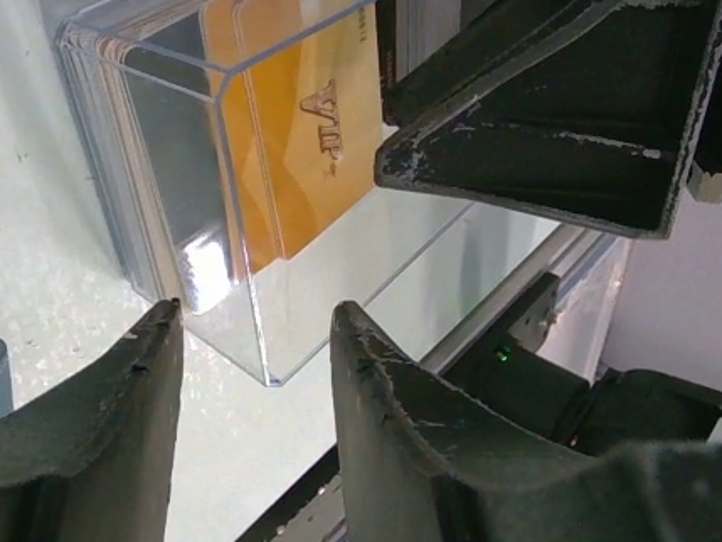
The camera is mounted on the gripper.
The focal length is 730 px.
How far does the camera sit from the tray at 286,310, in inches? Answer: 11.9
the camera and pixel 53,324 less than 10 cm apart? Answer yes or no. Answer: No.
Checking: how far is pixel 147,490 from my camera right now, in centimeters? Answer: 9.9
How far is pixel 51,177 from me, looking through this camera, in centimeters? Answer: 18.4
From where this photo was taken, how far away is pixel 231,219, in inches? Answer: 7.6
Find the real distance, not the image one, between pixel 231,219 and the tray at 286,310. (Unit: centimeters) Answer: 11.4
